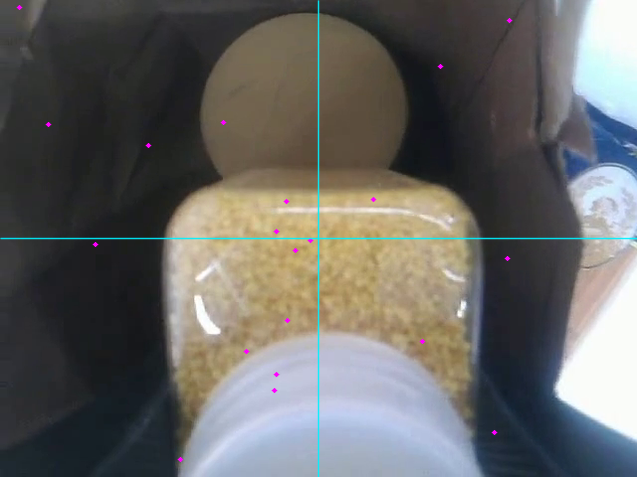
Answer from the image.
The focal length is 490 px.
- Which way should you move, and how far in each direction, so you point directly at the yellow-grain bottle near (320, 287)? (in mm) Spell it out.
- Left one millimetre / up thirty-five millimetres.
